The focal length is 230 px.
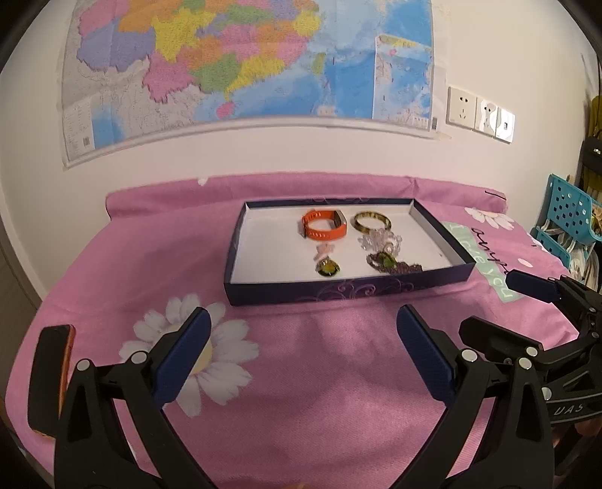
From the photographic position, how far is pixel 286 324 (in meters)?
0.208

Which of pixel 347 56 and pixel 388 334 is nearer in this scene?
pixel 388 334

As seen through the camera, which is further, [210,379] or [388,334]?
[388,334]

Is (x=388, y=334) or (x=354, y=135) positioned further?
(x=354, y=135)

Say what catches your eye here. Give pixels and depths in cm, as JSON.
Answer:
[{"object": "shallow tray", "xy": [338, 291], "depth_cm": 22.4}]

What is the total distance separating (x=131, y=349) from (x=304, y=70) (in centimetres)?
47.8

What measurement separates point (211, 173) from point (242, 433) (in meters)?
0.437

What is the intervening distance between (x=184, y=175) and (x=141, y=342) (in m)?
0.358

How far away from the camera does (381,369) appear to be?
6.56 inches

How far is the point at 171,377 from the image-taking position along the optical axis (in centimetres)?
6.5

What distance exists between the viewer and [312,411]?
5.47 inches

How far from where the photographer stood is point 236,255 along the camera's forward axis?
0.282m

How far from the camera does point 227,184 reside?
0.423 metres

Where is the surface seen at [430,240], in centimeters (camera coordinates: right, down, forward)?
(20.1, -0.3, 32.6)

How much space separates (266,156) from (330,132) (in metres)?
0.131

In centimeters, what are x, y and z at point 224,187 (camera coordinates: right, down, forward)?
(-15.4, -10.7, 42.3)

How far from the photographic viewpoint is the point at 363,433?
4.77 inches

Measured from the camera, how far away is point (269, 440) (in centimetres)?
11.7
